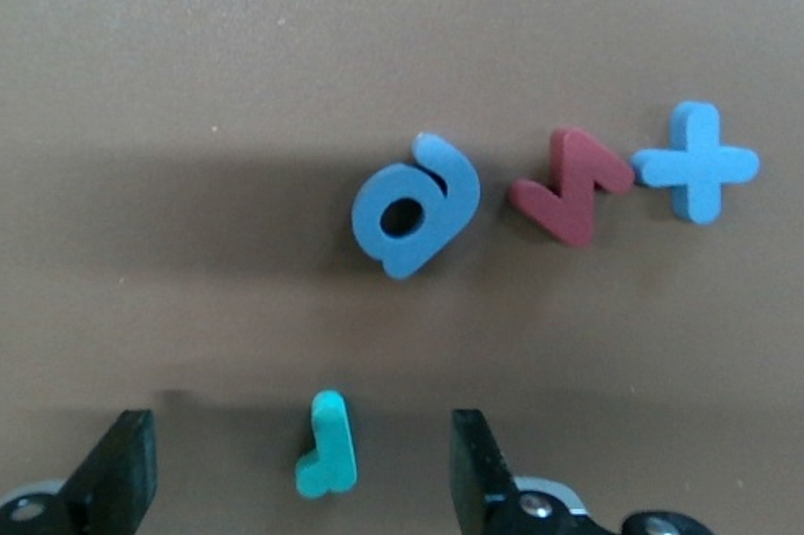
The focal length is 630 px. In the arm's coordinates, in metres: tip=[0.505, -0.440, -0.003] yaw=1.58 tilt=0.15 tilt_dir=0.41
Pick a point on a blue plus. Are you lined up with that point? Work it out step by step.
Blue plus: at (697, 160)
Where the gripper would land: (302, 418)
Offset right in the image ≈ 0.100 m
Offset up in the image ≈ 0.069 m
Image right, in the arm's axes = (cos(yaw), sin(yaw)) = (cos(1.58), sin(1.58)) = (-0.009, 1.000)
Image up, in the arm's axes = (-sin(yaw), cos(yaw)) = (-1.000, -0.009)
Move = offset right · image right + offset up · image up = 0.100 · (-0.009, 1.000) + 0.069 · (-1.000, -0.009) = (-0.070, 0.099) m
New position = tip + move = (0.505, -0.440) + (-0.070, 0.099) = (0.435, -0.341) m
Distance to move = √((-0.070)² + 0.099²) = 0.121 m
Lined up (within 0.02 m)? 0.121 ≥ 0.02, so no
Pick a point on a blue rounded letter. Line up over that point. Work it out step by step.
Blue rounded letter: at (414, 205)
Where the gripper would land: (302, 418)
Offset right in the image ≈ 0.030 m
Offset up in the image ≈ 0.059 m
Image right, in the arm's axes = (cos(yaw), sin(yaw)) = (cos(1.58), sin(1.58)) = (-0.009, 1.000)
Image up, in the arm's axes = (-sin(yaw), cos(yaw)) = (-1.000, -0.009)
Move = offset right · image right + offset up · image up = 0.030 · (-0.009, 1.000) + 0.059 · (-1.000, -0.009) = (-0.059, 0.029) m
New position = tip + move = (0.505, -0.440) + (-0.059, 0.029) = (0.446, -0.411) m
Distance to move = √((-0.059)² + 0.029²) = 0.066 m
Lined up before moving (within 0.02 m)? 0.066 ≥ 0.02, so no
